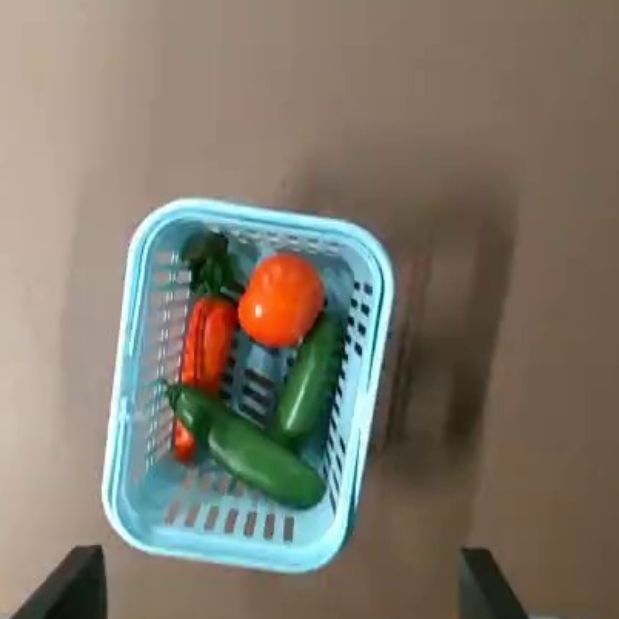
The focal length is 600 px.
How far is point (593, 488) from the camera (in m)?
0.626
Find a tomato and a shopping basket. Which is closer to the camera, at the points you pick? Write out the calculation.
Tomato: pixel (282, 299), depth ≈ 52.1 cm
Shopping basket: pixel (248, 385), depth ≈ 60.4 cm
Comparison: 52.1 < 60.4
Closer: tomato
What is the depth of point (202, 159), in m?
0.575
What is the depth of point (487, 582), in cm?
11.9
